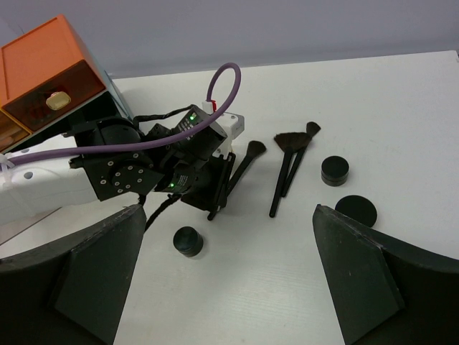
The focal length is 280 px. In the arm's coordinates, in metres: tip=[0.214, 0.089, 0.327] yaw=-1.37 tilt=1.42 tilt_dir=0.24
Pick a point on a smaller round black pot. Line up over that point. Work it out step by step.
Smaller round black pot: pixel (188, 241)
Where the gripper would land: (283, 301)
Offset right in the image ≈ -0.147 m
Offset up in the image ≈ 0.092 m
Image right, in the arm's axes = (cos(yaw), sin(yaw)) = (cos(-1.37), sin(-1.37)) = (0.199, -0.980)
Image up, in the arm's axes = (-sin(yaw), cos(yaw)) = (0.980, 0.199)
Move = offset right · image right + offset up · image up = -0.147 · (0.199, -0.980) + 0.092 · (0.980, 0.199) = (0.061, 0.162) m
Goal = tip + move = (0.214, 0.089) + (0.061, 0.162) = (0.275, 0.251) m
Distance to move = √(0.061² + 0.162²) = 0.173 m
Lined up before moving (within 0.02 m)? 0.173 ≥ 0.02, so no
